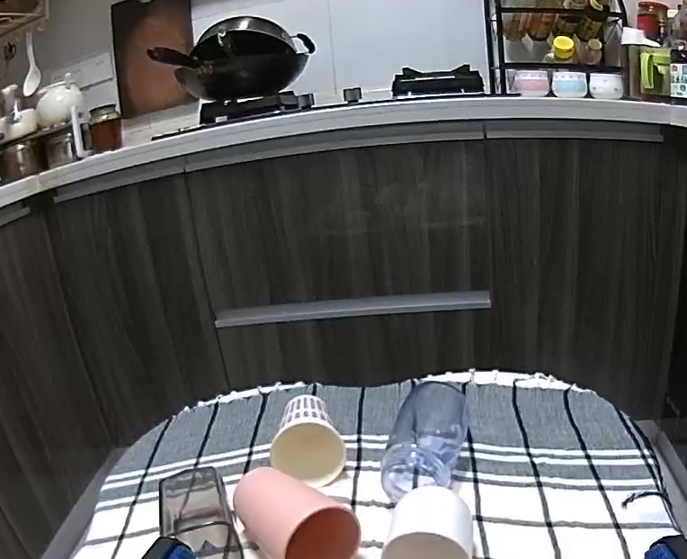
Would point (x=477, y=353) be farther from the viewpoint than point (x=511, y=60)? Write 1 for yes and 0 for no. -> 0
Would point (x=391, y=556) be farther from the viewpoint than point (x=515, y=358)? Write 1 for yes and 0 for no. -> 0
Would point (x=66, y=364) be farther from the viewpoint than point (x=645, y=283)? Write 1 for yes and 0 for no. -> 1
